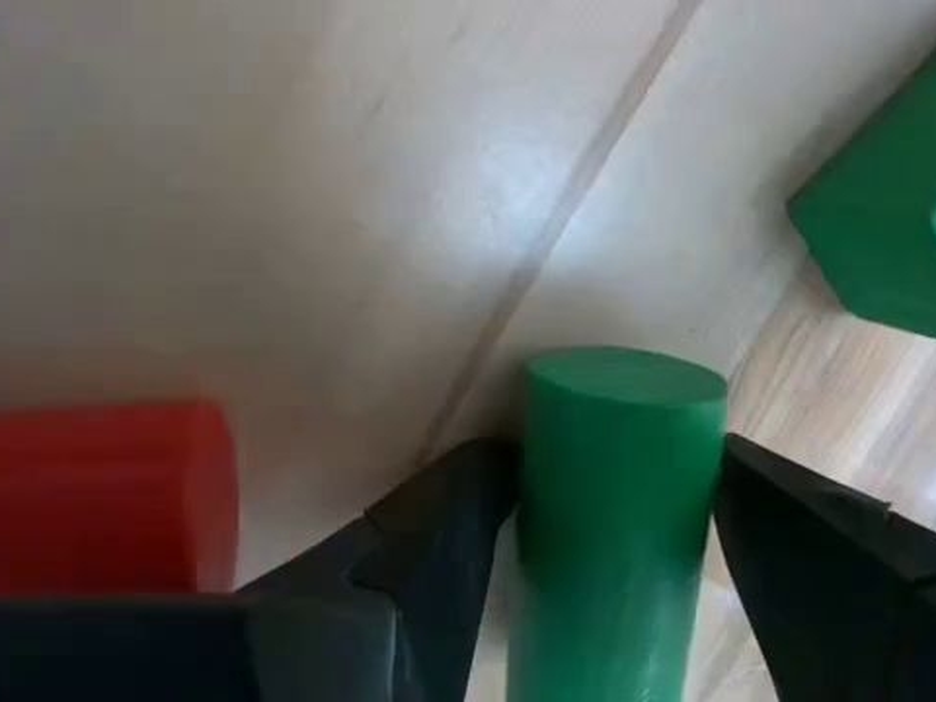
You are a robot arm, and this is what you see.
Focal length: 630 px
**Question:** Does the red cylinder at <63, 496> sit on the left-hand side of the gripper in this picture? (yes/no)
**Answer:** Yes

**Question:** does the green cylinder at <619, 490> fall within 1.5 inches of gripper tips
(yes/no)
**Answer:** Yes

